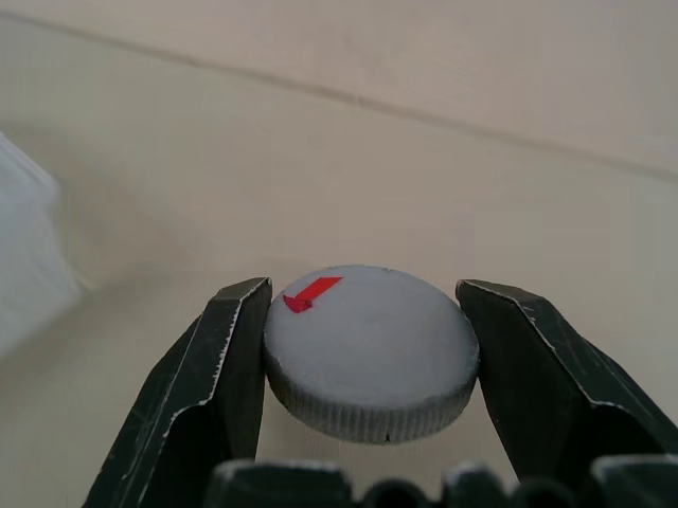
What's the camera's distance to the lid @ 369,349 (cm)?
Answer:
roughly 8.2 cm
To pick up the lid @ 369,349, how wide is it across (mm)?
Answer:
roughly 43 mm
